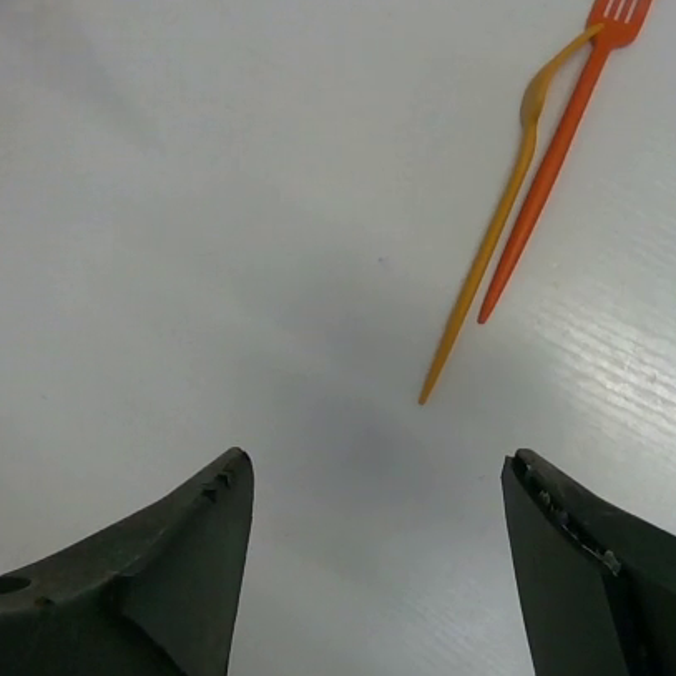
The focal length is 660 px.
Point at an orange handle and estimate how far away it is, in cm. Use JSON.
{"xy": [553, 158], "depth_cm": 28.0}
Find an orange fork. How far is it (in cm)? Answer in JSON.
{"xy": [623, 0], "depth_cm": 27.7}
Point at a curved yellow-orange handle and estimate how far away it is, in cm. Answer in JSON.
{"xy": [535, 92], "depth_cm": 28.4}
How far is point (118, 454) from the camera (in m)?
0.328
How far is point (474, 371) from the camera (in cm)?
29.0
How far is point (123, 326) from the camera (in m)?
0.328
